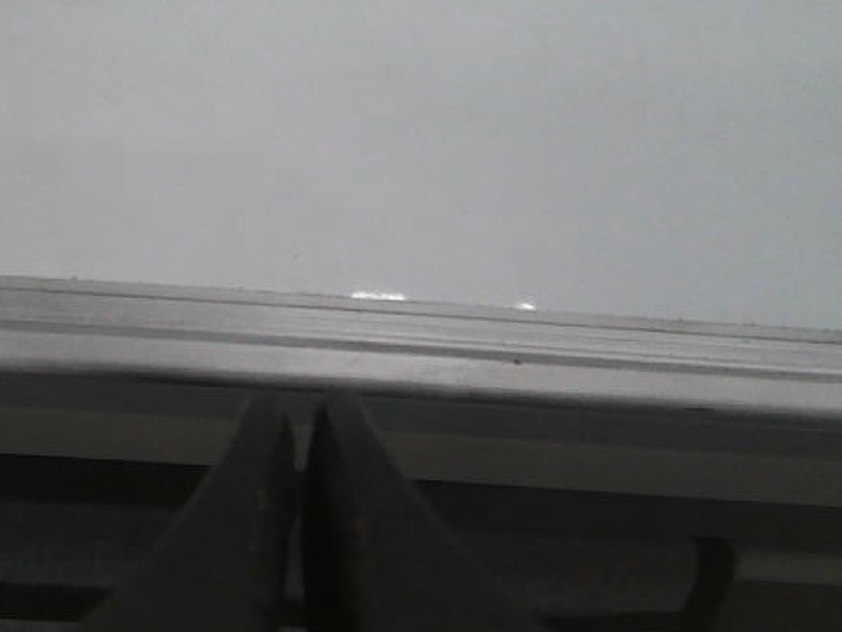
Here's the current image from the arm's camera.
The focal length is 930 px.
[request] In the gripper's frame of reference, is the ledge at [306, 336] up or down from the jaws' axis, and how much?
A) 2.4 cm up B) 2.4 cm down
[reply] B) 2.4 cm down
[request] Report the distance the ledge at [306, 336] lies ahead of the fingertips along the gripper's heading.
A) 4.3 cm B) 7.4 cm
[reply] B) 7.4 cm
